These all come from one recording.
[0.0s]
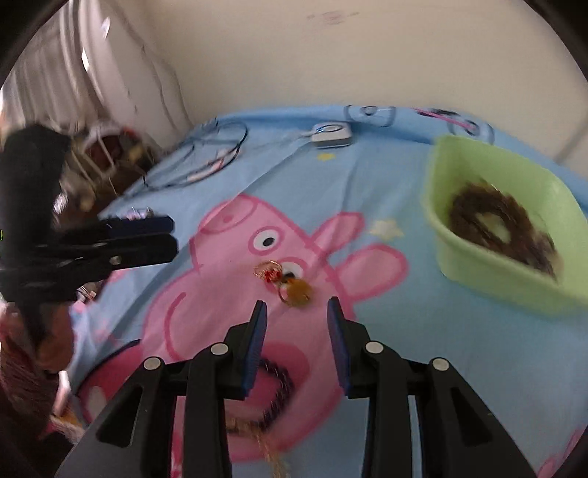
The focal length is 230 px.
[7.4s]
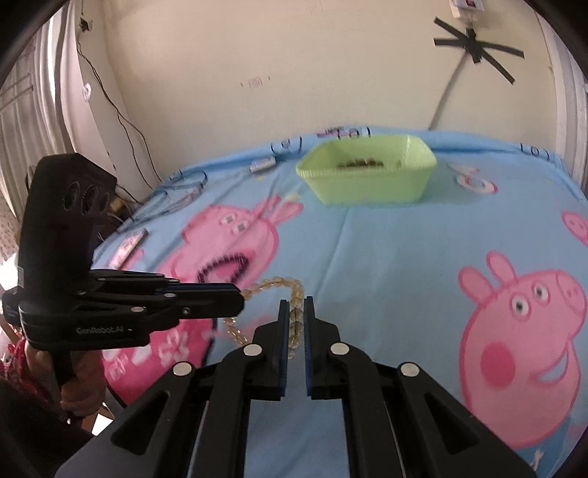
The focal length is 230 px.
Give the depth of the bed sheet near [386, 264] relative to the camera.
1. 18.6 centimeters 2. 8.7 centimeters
1
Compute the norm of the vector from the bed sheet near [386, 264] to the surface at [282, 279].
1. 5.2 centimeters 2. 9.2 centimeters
2
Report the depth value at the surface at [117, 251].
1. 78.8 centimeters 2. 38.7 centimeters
2
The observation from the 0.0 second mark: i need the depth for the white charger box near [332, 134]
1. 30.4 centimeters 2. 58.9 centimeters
1
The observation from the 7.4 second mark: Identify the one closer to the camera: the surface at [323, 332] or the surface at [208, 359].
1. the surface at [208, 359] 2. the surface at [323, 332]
2
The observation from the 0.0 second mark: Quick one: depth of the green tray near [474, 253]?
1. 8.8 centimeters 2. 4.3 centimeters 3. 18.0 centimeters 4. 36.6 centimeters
1
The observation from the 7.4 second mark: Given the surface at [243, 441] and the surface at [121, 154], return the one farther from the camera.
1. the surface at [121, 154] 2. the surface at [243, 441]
1
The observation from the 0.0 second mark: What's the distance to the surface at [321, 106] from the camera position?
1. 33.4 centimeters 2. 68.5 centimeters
1
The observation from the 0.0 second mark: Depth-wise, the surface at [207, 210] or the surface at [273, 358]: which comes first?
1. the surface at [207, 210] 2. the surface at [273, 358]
2
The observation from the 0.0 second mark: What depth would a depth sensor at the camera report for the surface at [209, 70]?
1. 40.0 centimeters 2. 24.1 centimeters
1
